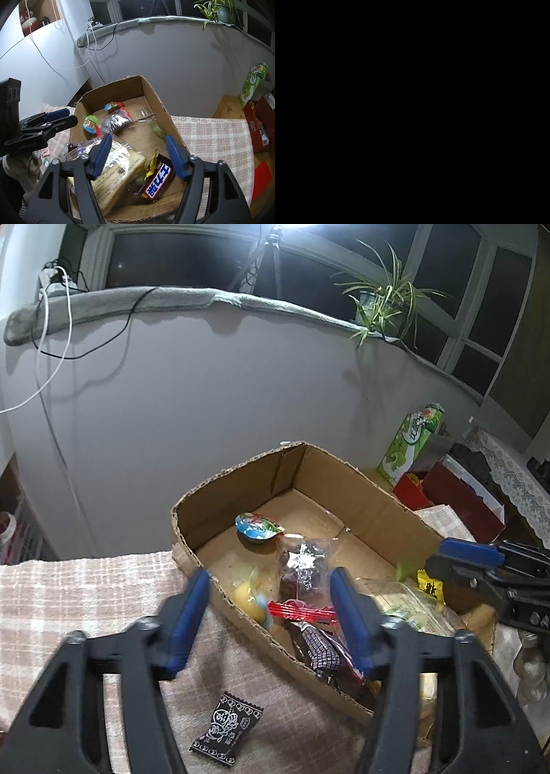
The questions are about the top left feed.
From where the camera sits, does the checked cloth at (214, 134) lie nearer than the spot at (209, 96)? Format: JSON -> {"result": true}
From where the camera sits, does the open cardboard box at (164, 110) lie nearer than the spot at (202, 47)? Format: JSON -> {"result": true}
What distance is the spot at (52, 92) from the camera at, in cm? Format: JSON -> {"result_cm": 44.2}
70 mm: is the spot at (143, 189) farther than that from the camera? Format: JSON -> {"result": true}
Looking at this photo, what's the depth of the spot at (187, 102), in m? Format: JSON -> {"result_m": 0.651}
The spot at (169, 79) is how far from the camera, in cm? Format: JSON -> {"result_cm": 56.8}
